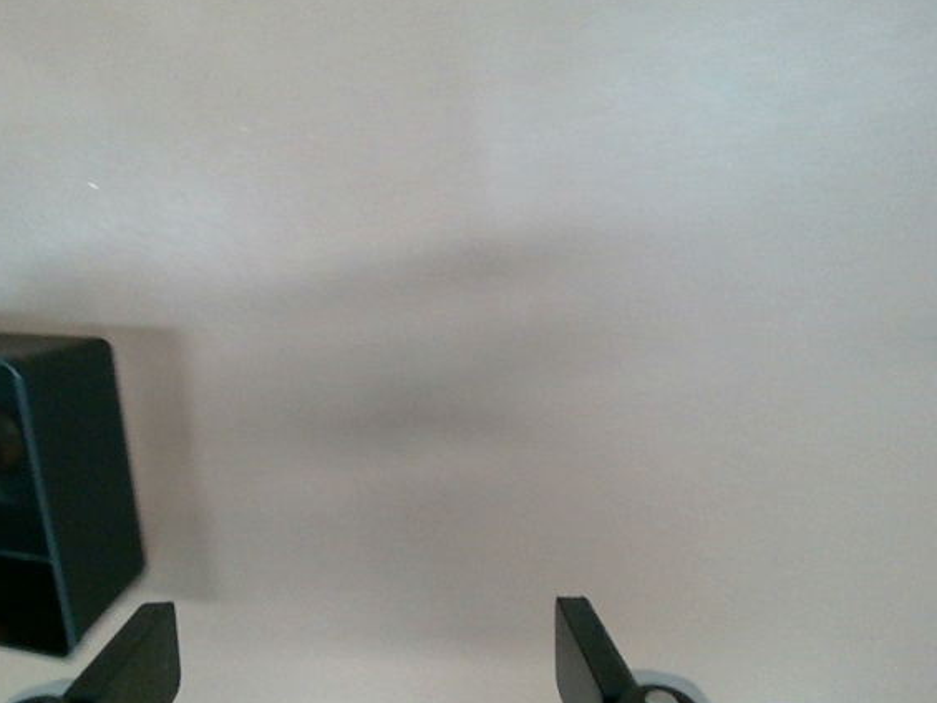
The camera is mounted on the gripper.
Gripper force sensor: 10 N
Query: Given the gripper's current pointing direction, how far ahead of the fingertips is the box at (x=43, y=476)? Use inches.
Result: 11 inches
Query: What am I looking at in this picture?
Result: A robot gripper's two dark fingertips reach in from the bottom over a mostly bare, pale surface, with a dark boxy object partly in view at the left.
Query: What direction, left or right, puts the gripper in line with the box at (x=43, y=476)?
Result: left
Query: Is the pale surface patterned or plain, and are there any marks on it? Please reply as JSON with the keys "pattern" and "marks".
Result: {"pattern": "plain, with soft shadows and light reflections", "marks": "a tiny white fleck toward the upper left"}
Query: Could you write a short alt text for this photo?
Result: A dark, box-shaped object at the left edge of a pale surface, seen from above a gripper.
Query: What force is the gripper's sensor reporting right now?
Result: 10 N
